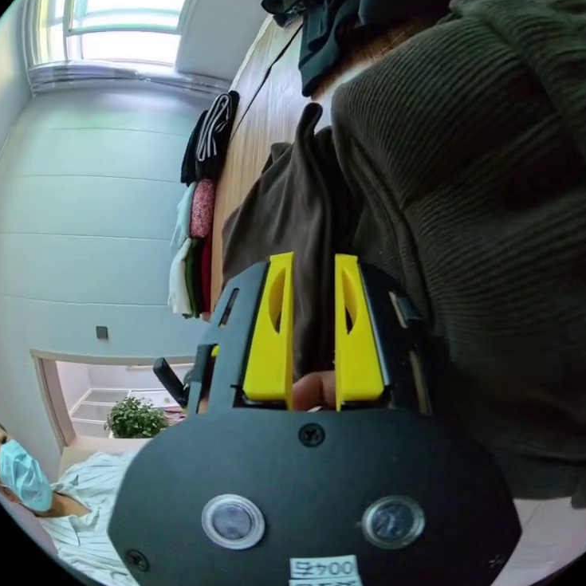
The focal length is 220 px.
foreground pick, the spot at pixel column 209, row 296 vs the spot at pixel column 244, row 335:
the spot at pixel column 244, row 335
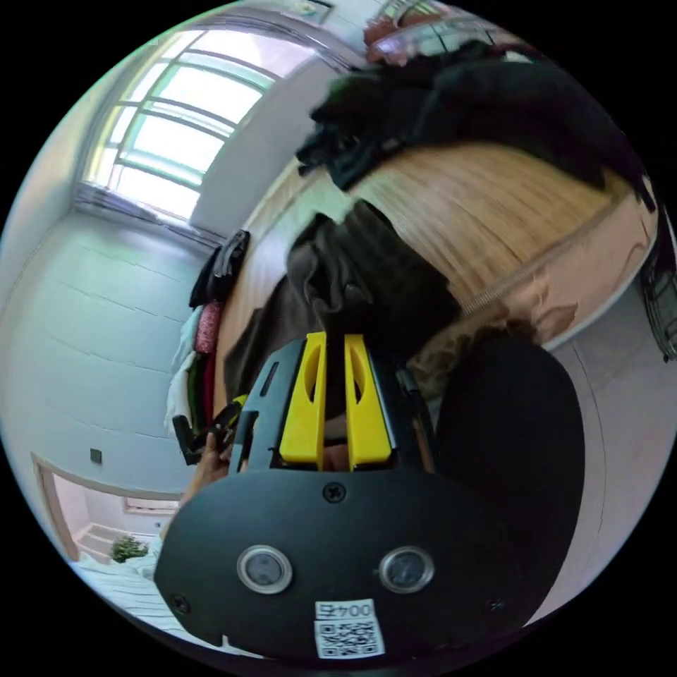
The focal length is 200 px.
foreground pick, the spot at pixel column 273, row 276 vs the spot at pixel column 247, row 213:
the spot at pixel column 273, row 276
